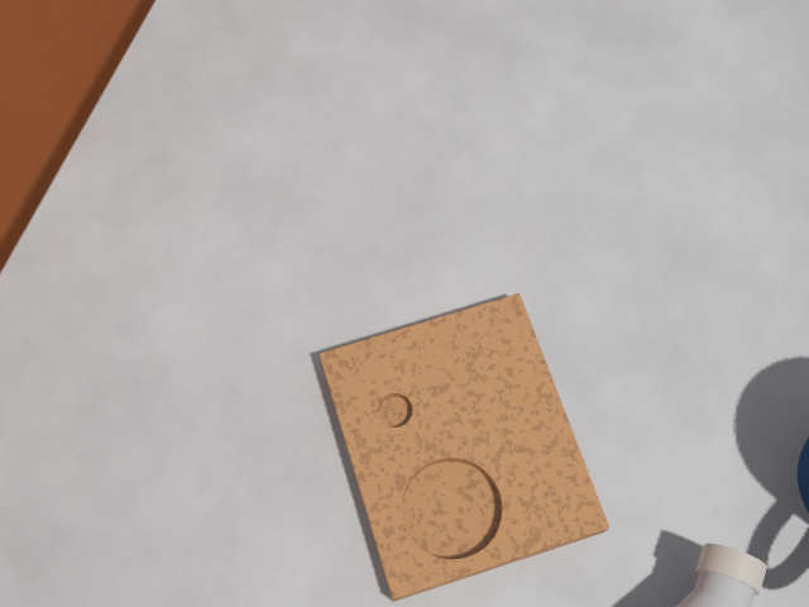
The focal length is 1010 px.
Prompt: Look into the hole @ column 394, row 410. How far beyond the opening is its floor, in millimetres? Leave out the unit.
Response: 7

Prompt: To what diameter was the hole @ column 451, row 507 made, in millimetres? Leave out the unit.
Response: 51

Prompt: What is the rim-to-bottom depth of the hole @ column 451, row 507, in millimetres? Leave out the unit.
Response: 9

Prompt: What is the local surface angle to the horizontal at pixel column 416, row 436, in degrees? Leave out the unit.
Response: 0

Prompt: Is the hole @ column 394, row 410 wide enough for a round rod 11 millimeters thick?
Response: yes

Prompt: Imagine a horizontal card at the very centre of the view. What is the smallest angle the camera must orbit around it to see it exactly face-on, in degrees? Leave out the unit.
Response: 21

